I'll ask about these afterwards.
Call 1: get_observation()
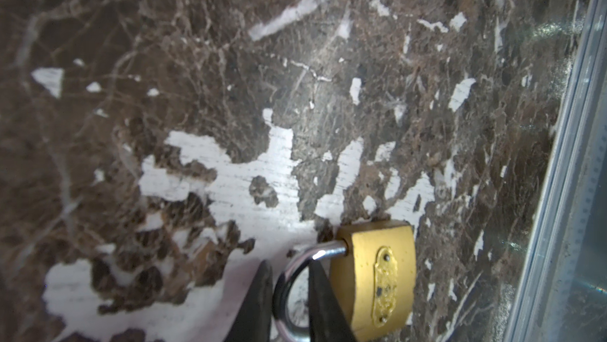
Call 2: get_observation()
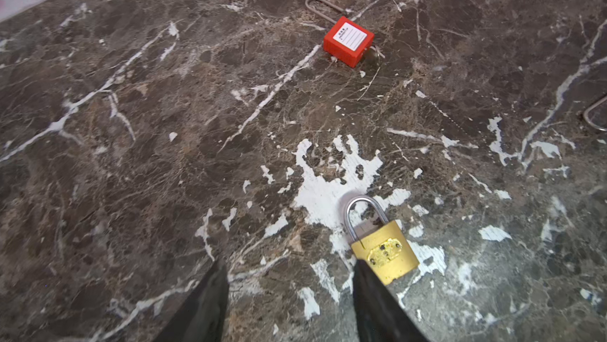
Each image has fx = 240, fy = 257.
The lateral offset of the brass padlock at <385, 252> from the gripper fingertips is 0.087 m right.
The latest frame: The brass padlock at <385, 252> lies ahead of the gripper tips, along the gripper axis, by 0.080 m.
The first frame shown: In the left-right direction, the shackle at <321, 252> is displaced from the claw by 0.015 m right.
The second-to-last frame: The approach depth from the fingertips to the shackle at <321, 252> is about 0.008 m.
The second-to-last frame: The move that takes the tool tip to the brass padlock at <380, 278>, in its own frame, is 0.041 m right, 0.009 m down and 0.004 m forward.
